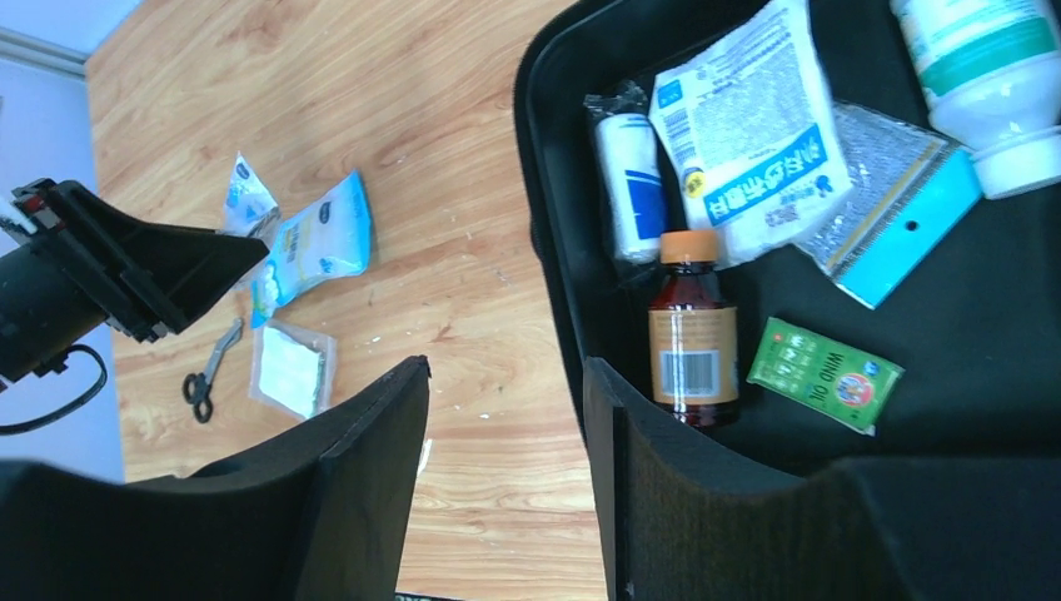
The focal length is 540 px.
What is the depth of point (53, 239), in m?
0.28
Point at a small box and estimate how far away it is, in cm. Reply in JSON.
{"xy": [823, 373], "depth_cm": 25.5}
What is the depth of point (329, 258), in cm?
45.9
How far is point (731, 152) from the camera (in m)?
0.27
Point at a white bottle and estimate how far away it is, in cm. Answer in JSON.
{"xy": [989, 75], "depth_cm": 20.7}
